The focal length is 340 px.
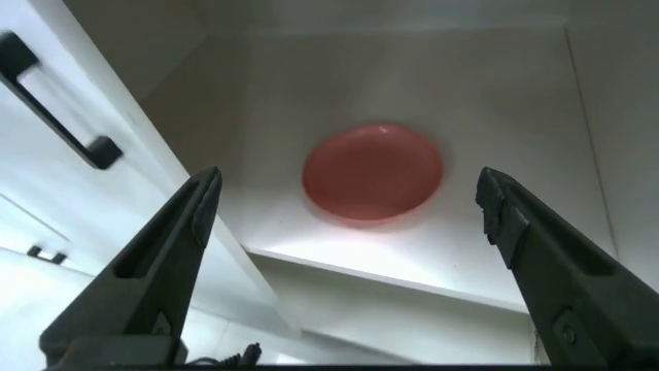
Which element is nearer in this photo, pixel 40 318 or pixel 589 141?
pixel 589 141

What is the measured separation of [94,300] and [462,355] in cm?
54.5

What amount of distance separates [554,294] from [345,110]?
1.332ft

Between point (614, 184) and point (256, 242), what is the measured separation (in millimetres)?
355

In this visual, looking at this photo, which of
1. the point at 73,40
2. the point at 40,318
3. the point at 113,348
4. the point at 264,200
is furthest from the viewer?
the point at 40,318

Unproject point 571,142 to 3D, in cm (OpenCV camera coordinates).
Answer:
(26.3, -4.7, 35.8)

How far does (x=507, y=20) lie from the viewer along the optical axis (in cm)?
53.8

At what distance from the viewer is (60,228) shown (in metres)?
0.468

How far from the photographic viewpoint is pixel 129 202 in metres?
0.306

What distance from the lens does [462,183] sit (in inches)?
14.02

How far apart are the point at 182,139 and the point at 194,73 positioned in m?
0.172

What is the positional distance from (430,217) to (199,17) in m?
0.621

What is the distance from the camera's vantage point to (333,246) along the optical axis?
343mm

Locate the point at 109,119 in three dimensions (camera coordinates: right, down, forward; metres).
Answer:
(-0.142, -0.044, 0.215)

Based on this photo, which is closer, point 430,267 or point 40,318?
point 430,267

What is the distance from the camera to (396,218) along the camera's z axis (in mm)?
340

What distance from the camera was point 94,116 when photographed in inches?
8.49

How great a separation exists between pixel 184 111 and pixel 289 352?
1.609ft

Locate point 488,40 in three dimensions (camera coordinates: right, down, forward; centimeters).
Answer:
(24.1, -21.9, 49.9)

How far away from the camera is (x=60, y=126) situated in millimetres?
213

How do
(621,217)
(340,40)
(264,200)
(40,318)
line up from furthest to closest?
(40,318) → (340,40) → (264,200) → (621,217)

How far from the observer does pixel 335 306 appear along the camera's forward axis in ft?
1.905

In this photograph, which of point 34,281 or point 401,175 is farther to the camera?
point 34,281
